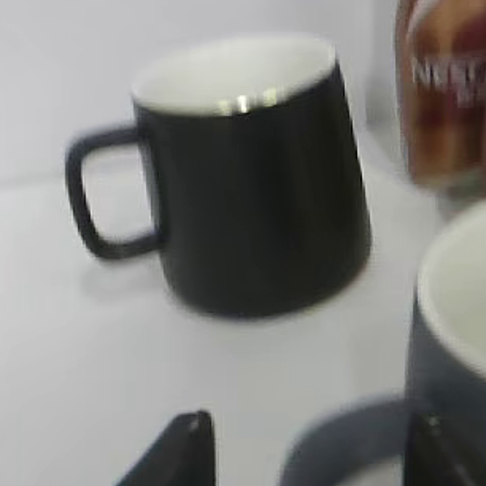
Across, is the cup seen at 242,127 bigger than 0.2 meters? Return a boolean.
false
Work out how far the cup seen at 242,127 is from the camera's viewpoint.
270 millimeters
